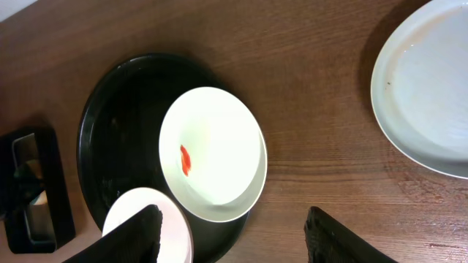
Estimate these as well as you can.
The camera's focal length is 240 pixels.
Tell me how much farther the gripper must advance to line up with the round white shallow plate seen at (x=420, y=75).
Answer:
18.7cm
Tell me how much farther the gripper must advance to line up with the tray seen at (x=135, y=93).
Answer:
33.6cm
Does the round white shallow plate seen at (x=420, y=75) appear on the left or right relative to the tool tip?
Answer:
right
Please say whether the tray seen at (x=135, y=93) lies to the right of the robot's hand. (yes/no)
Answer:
no
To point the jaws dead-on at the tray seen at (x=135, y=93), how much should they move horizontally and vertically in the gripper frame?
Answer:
left: 17.3cm; down: 4.4cm
